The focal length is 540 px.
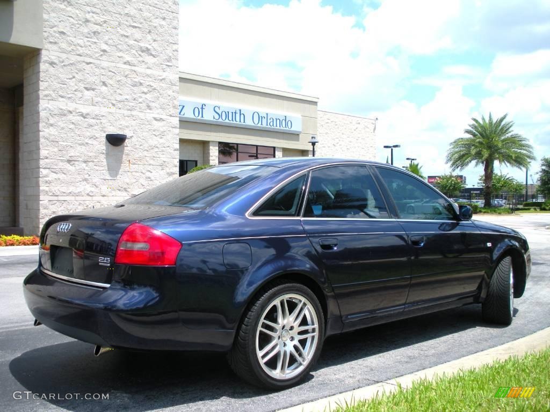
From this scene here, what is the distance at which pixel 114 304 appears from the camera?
3229mm

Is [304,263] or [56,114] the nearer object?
[304,263]

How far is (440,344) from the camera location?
5.01 metres

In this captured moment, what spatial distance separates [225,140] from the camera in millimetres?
26469

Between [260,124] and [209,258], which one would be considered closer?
[209,258]

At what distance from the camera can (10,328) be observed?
17.8ft

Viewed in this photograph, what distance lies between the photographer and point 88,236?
141 inches

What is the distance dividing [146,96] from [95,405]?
14457 mm

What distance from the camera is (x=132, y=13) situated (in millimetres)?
16438

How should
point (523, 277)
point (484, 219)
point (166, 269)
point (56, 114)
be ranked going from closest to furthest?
point (166, 269) → point (523, 277) → point (56, 114) → point (484, 219)

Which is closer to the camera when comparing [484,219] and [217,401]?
[217,401]

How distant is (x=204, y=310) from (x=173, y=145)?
48.0ft

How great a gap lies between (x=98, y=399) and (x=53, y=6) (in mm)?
13953

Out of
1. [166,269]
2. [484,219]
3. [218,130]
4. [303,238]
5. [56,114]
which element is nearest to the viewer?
[166,269]

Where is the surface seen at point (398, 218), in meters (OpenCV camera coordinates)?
(1.10, 0.11, 4.76)

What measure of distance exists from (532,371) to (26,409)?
11.1 ft

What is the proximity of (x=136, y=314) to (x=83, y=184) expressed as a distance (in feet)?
42.7

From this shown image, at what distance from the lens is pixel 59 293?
3.56 meters

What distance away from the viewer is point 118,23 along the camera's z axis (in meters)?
16.1

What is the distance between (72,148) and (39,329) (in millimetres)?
10644

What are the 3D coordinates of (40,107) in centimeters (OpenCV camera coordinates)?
(-631, -265, 1448)

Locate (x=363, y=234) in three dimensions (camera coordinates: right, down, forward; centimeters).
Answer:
(71, 23, 432)

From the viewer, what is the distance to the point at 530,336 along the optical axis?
200 inches
